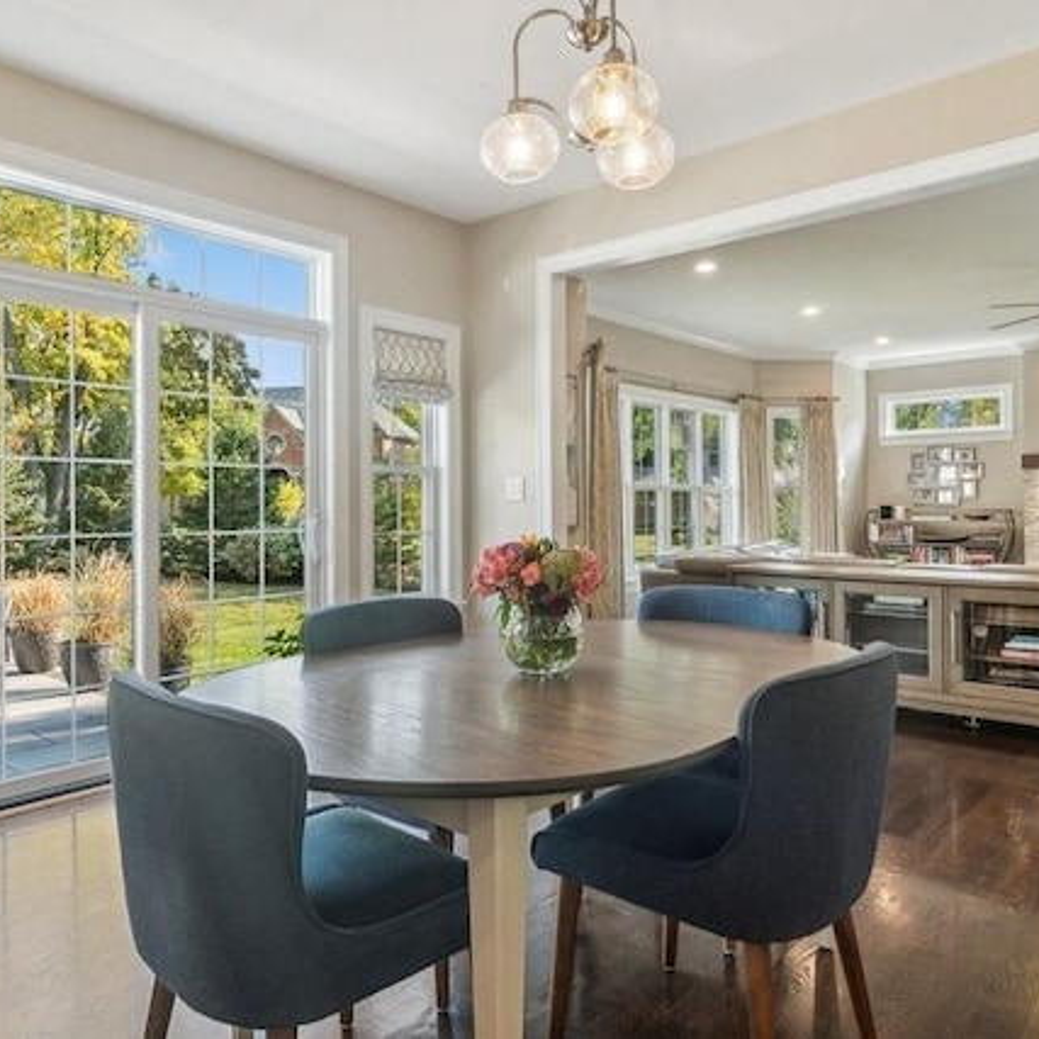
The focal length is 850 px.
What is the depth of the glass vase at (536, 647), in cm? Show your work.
Endpoints: (502, 641), (582, 641)
Physical size ≈ 18.7 cm
Size in pixels = 582 − 502 = 80 px
Distance = focal length × physical size / size in pixels = 850 × 18.7 / 80 = 198.7 cm
